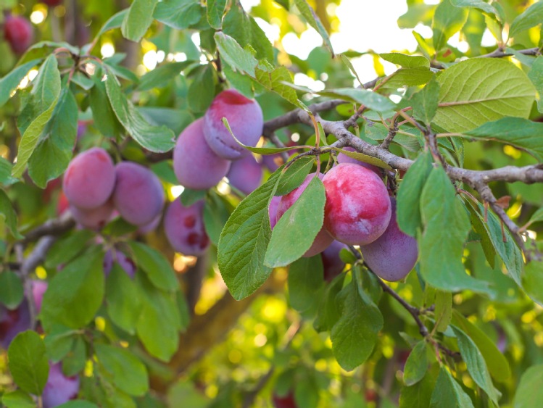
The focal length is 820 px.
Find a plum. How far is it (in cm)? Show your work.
Location: (391, 251)
Edges: (387, 280), (395, 199)
Apparent span = √((395 − 387)² + (280 − 199)²) = 81 px
Actual span ≈ 4.9 cm
Depth = focal length × actual span / apparent span = 820 × 4.9 / 81 = 49.6 cm
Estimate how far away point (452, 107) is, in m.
0.486
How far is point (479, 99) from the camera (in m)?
0.478
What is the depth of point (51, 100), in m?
0.573
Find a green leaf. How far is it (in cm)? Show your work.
Location: (248, 242)
Edges: (235, 297), (281, 167)
Apparent span = √((281 − 235)² + (297 − 167)²) = 138 px
Actual span ≈ 8.4 cm
Depth = focal length × actual span / apparent span = 820 × 8.4 / 138 = 49.9 cm
